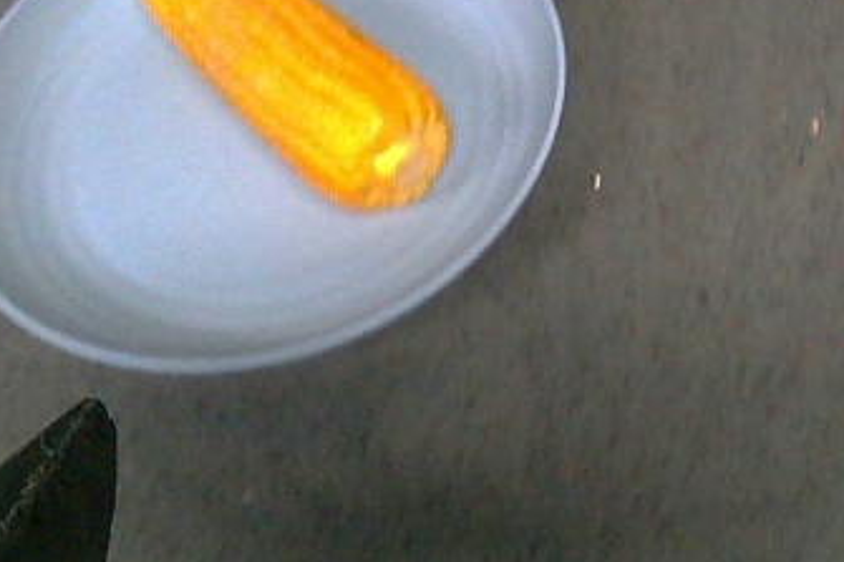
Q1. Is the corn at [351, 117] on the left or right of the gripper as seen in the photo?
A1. Left.

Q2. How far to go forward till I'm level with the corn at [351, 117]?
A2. Approximately 21.1 centimetres.

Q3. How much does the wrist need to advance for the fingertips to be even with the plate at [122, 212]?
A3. Approximately 23.1 centimetres.

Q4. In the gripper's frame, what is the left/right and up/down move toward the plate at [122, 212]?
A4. Left: 12.3 centimetres, then down: 11.4 centimetres.

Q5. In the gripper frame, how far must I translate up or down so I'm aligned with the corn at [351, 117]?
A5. Down: 6.7 centimetres.

